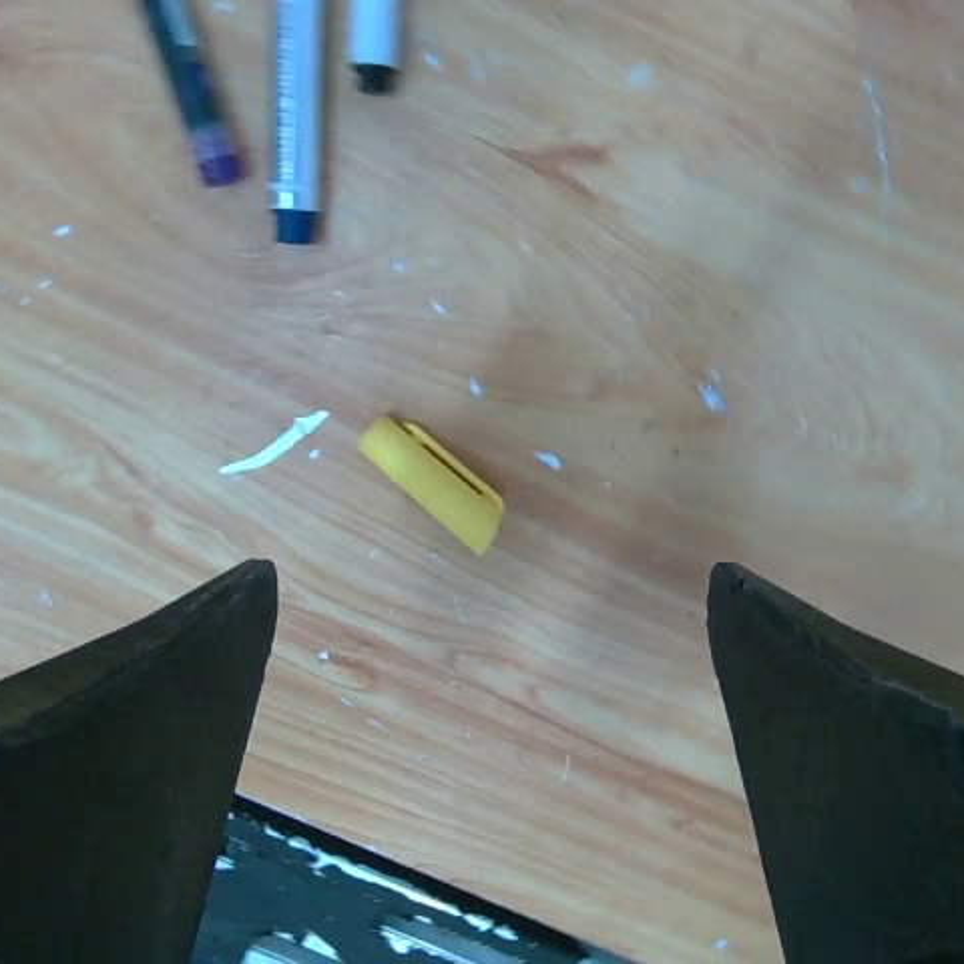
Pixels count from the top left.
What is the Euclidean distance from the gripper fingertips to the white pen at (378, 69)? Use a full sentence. The gap from the gripper tips to the white pen at (378, 69) is around 4.4 inches.
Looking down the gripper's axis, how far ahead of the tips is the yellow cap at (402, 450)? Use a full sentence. The approach-axis offset between the TCP and the yellow cap at (402, 450) is 2.0 inches.
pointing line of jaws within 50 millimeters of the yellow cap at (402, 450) Yes
